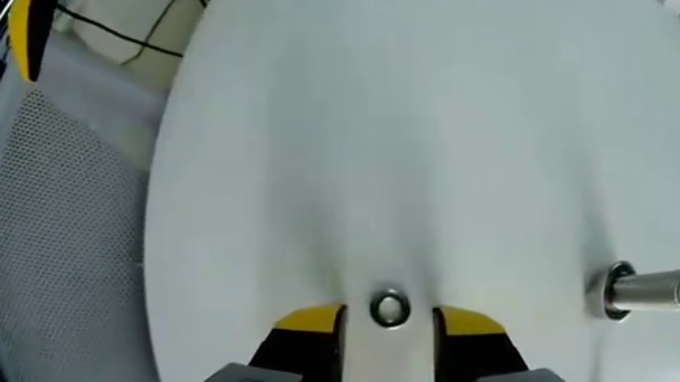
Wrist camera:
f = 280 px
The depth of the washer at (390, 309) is 11.8 cm.
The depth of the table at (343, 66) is 15.9 cm.
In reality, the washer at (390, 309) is 1.8 cm wide.
